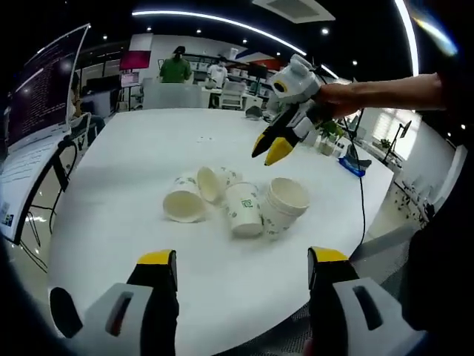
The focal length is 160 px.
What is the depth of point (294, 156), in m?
0.644
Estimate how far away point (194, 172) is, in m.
0.408
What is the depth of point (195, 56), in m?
3.541
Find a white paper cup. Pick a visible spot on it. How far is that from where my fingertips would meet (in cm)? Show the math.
Where the fingertips would meet: at (237, 238), depth ≈ 12.4 cm
White paper cup: at (215, 181), depth ≈ 30.3 cm
Ahead = object depth - fingertip depth = 30.3 - 12.4 = 17.9 cm
Right of the fingertips ≈ -4.8 cm
Down from the fingertips ≈ -4.5 cm
Distance = √(ahead² + right² + down²) = √(17.9² + (-4.8)² + (-4.5)²) = 19.1 cm
